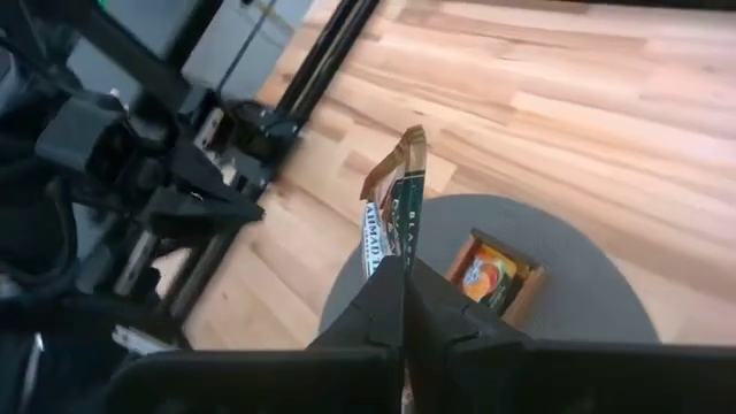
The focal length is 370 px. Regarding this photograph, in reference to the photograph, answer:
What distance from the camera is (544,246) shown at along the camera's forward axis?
0.394m

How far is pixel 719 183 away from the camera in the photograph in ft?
1.102

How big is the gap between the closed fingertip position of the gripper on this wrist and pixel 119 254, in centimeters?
24.5

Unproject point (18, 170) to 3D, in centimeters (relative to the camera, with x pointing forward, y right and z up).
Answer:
(25.7, -24.1, 2.7)

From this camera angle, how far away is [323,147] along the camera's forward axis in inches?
24.53

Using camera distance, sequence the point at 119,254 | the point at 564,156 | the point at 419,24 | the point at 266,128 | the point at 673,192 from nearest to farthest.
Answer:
the point at 119,254, the point at 673,192, the point at 564,156, the point at 419,24, the point at 266,128

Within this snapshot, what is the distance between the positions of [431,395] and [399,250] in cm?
5.1

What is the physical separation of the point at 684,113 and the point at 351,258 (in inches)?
15.97

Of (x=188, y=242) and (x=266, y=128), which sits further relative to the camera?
(x=266, y=128)

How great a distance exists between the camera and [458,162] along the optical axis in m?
0.483

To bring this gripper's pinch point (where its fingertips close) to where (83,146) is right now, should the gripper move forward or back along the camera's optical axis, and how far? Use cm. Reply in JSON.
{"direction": "forward", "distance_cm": 12.5}

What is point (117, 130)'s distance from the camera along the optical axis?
0.253 meters

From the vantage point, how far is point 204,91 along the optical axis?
1.760 feet

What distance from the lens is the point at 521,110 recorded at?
460mm

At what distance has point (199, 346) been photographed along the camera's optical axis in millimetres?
629

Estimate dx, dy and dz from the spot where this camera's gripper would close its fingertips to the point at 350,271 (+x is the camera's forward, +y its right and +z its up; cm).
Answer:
(40.4, -3.1, -6.7)

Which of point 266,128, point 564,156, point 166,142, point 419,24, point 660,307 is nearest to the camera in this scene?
point 166,142

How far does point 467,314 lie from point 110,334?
67.9 centimetres

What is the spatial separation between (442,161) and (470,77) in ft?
0.420

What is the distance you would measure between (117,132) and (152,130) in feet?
2.110

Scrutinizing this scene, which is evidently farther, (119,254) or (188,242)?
(188,242)

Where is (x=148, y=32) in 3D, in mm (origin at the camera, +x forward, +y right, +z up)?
(817, -478, 392)

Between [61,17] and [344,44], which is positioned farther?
[344,44]

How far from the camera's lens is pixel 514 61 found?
48.7 centimetres

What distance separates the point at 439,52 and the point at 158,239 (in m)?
0.467

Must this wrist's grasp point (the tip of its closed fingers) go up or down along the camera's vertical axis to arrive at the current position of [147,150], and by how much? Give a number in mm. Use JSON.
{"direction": "up", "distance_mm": 64}

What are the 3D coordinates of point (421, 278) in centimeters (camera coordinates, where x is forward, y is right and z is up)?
(8.8, 1.3, -1.6)
